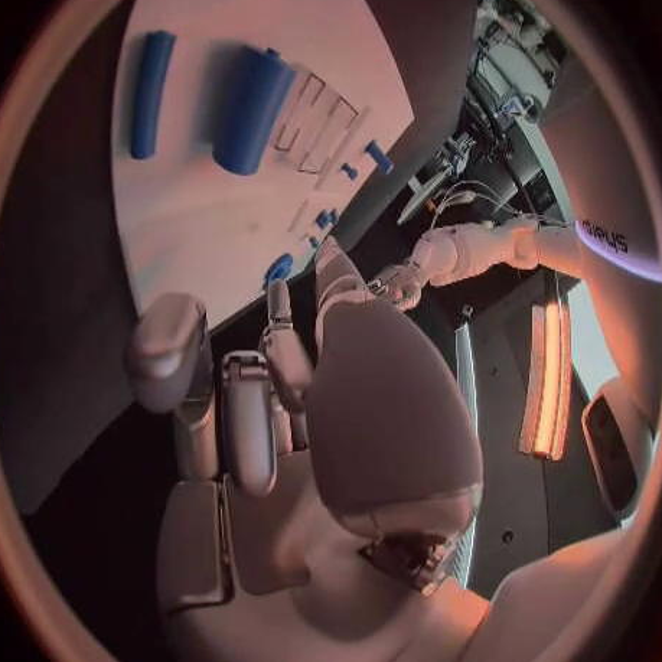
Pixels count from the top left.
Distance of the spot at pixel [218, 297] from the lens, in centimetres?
25.3 cm, roughly.

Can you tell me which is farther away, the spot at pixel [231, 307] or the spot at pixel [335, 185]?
The spot at pixel [231, 307] is the more distant one.

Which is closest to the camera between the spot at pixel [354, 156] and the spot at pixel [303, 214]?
The spot at pixel [354, 156], it seems.

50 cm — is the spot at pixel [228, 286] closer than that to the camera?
Yep.

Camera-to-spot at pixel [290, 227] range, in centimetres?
Close to 27.2 cm.

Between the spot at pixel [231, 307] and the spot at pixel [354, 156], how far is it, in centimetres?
It's about 28.1 cm.

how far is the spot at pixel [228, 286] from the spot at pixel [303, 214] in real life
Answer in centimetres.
They're about 14.0 cm apart.

